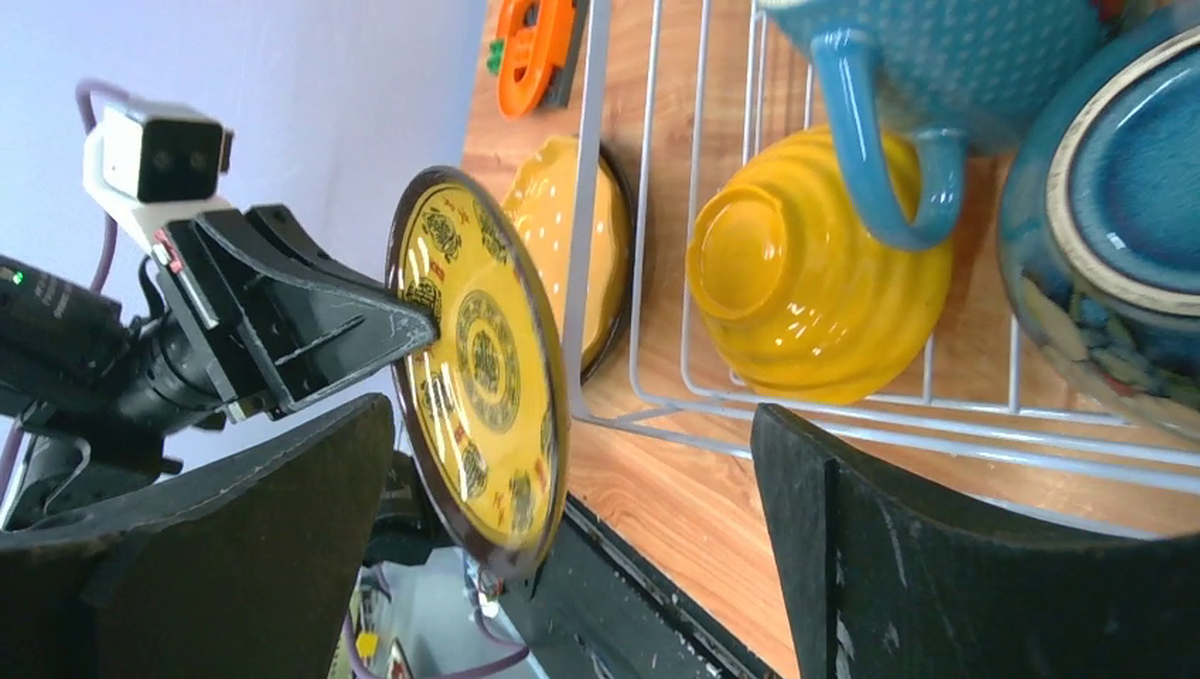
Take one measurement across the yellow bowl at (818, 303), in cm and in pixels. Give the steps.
Physical span ≈ 10.0 cm
Opposite edges: (720, 192), (903, 366)
Span in pixels = √((903 - 720)² + (366 - 192)²) = 253 px
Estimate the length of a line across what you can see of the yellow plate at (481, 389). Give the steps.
Physical span ≈ 14.8 cm
Opposite edges: (456, 171), (501, 576)
Span in pixels = √((501 - 456)² + (576 - 171)²) = 407 px
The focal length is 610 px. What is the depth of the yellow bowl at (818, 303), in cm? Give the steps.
Distance from the camera = focal length · physical span / span in pixels = 610 · 10.0 / 253 = 24.1 cm
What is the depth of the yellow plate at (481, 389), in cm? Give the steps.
Distance from the camera = focal length · physical span / span in pixels = 610 · 14.8 / 407 = 22.2 cm
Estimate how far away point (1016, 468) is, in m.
0.223
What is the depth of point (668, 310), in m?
0.394
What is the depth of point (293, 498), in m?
0.100
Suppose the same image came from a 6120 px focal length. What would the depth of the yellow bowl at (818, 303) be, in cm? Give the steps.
Distance from the camera = focal length · physical span / span in pixels = 6120 · 10.0 / 253 = 241.9 cm
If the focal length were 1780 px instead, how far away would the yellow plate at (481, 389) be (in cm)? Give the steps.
Distance from the camera = focal length · physical span / span in pixels = 1780 · 14.8 / 407 = 64.7 cm
